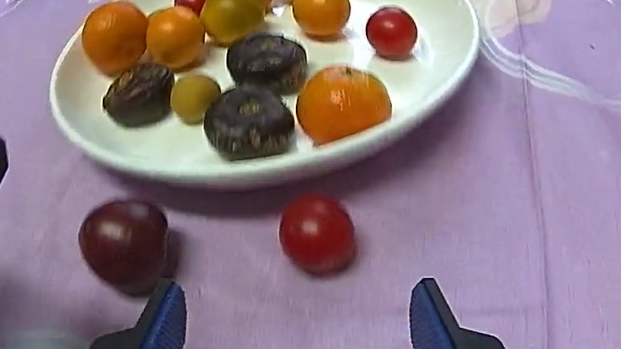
### In the picture, does the path from the red tomato at (317, 234) to the dark wrinkled fruit at (248, 124) go down or up?
Up.

### Is the red tomato at (317, 234) too wide for the robot's fingers, which open to 1 cm?
Yes.

